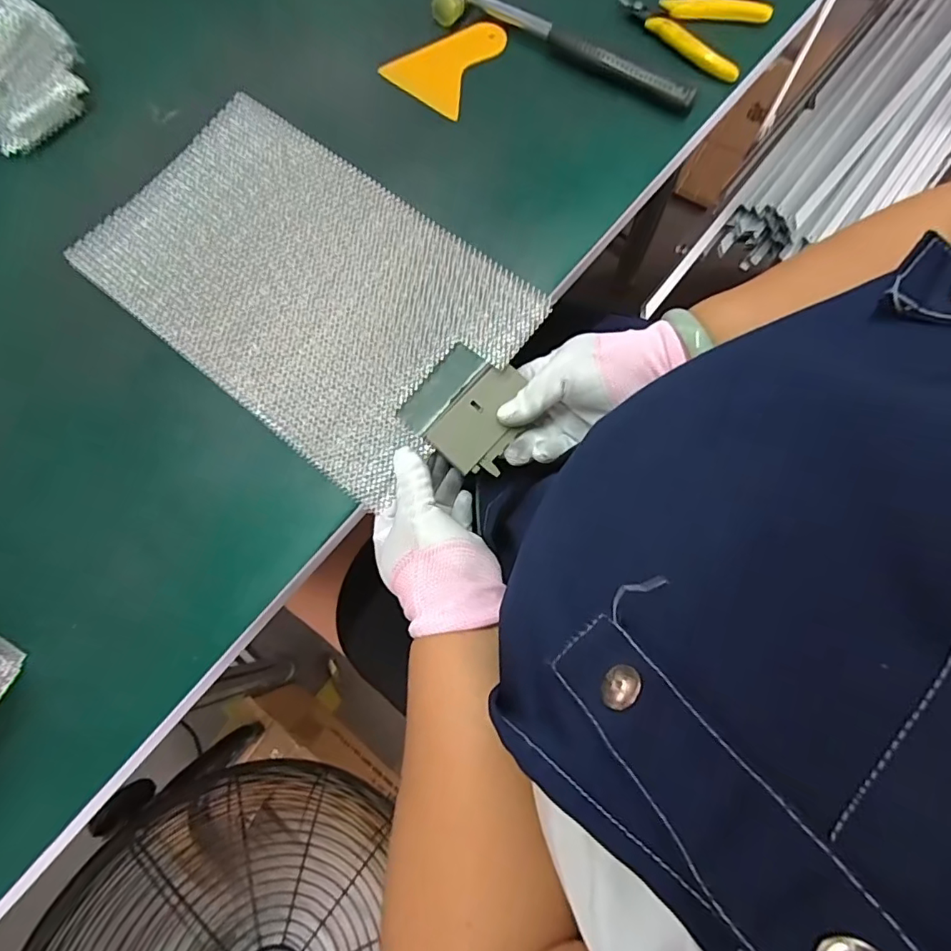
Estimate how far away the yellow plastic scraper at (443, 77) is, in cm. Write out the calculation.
Edge pixels: (489, 21), (430, 109)
Actual size ≈ 9.2 cm
Size in the image = √((489 - 430)² + (109 - 21)²) = 106 px
Focal length ≈ 530 px
Depth = focal length × actual size / size in the image = 530 × 9.2 / 106 = 46.0 cm
